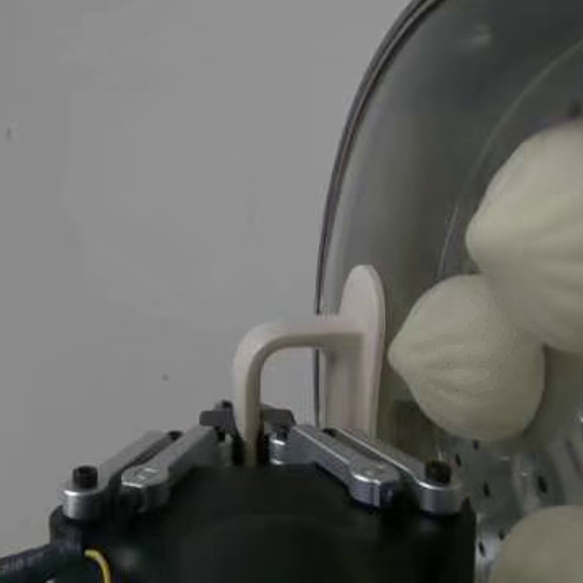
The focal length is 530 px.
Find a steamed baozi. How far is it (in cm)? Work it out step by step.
Location: (465, 358)
Edge pixels: (416, 303), (523, 426)
Size in pixels = √((523 − 416)² + (426 − 303)²) = 163 px
Real size ≈ 7.0 cm
Distance from the camera = focal length × real size / size in pixels = 530 × 7.0 / 163 = 22.8 cm
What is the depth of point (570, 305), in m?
0.168
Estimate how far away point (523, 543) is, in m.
0.183
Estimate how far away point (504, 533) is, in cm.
25.6
